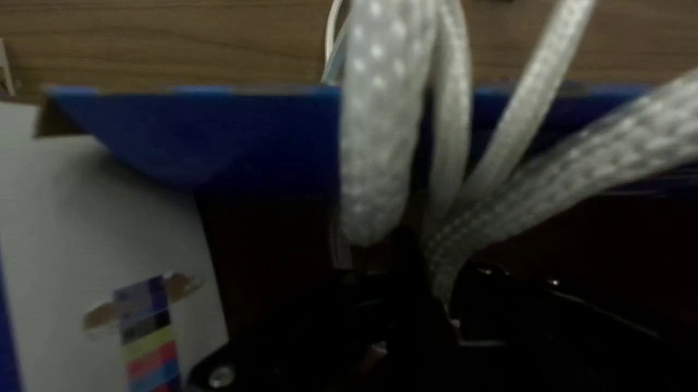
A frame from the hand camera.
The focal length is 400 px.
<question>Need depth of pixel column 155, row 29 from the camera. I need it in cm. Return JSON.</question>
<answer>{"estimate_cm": 29.9}</answer>
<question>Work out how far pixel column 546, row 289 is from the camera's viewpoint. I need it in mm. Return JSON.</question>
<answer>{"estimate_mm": 117}</answer>
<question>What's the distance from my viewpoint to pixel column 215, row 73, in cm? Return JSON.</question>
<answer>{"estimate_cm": 30.2}</answer>
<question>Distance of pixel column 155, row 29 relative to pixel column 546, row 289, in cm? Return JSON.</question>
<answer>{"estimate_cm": 31.3}</answer>
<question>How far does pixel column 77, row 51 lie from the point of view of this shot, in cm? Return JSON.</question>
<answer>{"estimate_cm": 30.5}</answer>
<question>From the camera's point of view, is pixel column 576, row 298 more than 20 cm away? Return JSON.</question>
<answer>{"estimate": false}</answer>
